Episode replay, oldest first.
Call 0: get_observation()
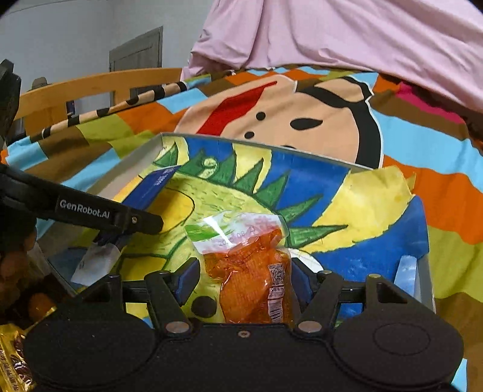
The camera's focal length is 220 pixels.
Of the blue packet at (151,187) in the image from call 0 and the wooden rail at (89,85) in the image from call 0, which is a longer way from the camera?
The wooden rail
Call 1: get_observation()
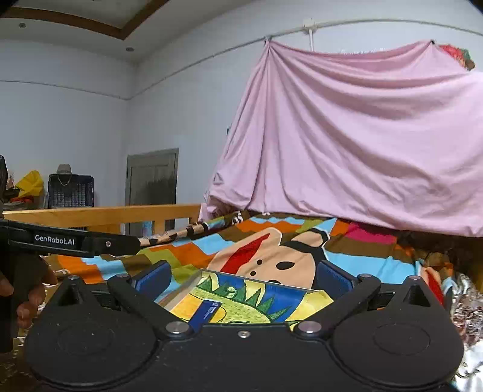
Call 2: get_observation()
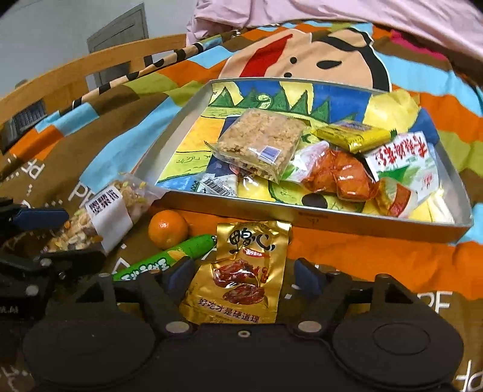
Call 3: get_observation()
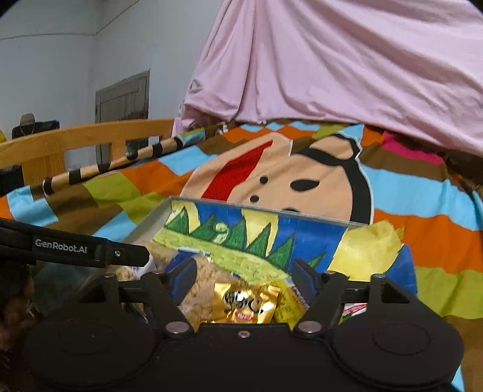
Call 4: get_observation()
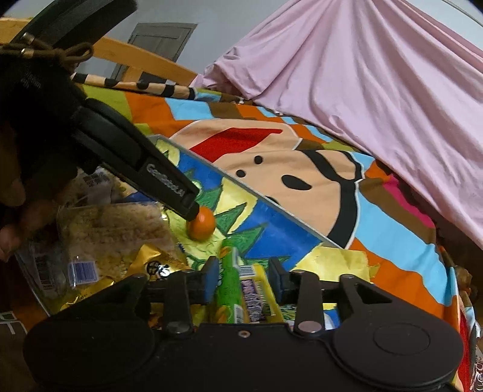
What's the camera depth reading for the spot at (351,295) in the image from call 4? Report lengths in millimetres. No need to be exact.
72 mm
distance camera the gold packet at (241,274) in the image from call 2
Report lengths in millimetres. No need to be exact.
137 mm
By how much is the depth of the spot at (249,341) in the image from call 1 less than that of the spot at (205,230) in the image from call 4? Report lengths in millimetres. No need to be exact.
168 mm
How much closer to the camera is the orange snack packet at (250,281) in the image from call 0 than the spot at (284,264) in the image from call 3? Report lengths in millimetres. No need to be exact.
145 mm
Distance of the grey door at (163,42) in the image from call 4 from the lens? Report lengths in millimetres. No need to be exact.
1206 mm
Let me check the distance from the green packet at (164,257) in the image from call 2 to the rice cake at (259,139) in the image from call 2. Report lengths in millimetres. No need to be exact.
145 mm
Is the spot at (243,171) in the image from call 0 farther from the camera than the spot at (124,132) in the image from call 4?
Yes
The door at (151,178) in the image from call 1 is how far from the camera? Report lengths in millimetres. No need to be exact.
1894 mm
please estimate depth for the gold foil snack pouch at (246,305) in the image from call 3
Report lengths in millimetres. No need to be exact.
187 mm
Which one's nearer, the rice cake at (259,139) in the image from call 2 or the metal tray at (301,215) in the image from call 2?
The metal tray
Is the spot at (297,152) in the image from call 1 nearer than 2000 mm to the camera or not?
Yes
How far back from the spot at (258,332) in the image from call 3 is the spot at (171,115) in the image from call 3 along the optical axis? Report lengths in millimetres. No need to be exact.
1114 mm
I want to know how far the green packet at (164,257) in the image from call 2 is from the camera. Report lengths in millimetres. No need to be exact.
160 mm
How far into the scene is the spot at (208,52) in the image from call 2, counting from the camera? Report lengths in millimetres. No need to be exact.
412 mm
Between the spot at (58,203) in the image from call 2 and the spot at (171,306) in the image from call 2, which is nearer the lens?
The spot at (171,306) in the image from call 2
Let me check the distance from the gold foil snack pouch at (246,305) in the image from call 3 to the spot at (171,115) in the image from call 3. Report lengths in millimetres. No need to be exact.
1233 mm
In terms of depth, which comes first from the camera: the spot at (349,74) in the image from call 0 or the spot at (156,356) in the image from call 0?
The spot at (156,356) in the image from call 0
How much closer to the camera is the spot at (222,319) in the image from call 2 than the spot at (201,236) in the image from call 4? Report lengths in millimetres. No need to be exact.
103 mm
